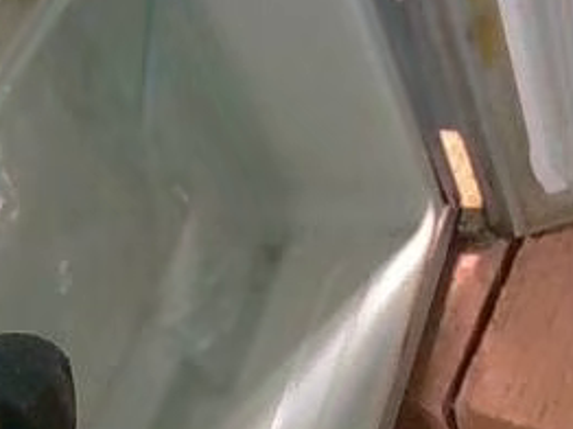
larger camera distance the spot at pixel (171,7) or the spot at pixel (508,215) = the spot at pixel (508,215)
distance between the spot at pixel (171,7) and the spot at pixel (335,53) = 7.9 cm
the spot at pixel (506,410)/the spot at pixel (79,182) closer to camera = the spot at pixel (79,182)
